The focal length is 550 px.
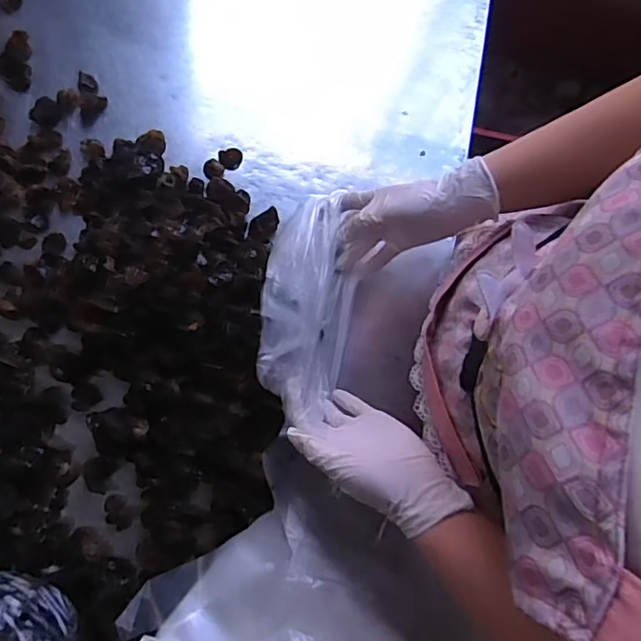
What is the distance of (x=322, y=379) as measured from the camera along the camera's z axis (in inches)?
22.31

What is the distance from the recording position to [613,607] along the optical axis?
0.817 ft

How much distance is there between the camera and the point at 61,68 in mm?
617

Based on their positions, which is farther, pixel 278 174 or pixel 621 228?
pixel 278 174

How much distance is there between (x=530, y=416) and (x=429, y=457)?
0.751ft

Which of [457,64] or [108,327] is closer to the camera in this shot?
[108,327]

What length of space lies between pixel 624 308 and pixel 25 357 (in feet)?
1.761

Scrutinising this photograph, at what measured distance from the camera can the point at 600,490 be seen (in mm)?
262

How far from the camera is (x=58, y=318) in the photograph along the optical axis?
56.9 cm

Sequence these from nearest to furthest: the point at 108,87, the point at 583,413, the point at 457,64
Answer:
the point at 583,413
the point at 108,87
the point at 457,64

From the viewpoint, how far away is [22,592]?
49.7 cm

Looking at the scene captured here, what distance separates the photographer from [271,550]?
1.724 feet

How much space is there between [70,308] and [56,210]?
0.411ft

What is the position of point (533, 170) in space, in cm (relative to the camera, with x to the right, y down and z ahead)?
(18.5, -13.9, 50.8)

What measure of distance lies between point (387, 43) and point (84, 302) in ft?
1.633

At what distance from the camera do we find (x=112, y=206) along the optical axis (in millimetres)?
589

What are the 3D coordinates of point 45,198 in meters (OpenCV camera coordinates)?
(-0.325, -0.144, 0.588)

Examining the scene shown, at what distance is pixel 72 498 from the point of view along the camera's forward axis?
563 mm

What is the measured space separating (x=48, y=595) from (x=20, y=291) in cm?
30.0

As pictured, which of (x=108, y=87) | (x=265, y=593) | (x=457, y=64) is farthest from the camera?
(x=457, y=64)

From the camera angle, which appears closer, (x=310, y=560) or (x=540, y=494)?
(x=540, y=494)

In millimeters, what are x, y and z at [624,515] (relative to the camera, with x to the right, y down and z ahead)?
(115, 72, 255)

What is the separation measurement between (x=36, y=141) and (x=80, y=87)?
87mm
